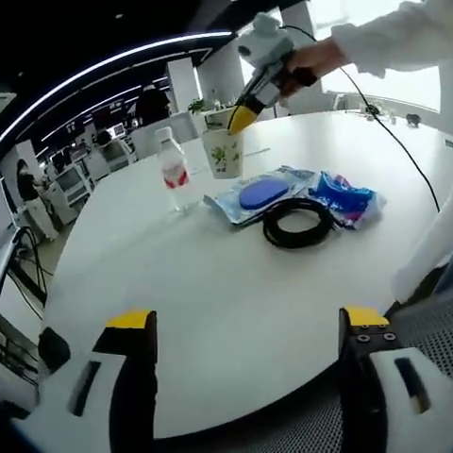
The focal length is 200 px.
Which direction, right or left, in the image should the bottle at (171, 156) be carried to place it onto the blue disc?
right
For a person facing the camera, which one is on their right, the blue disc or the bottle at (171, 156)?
the bottle
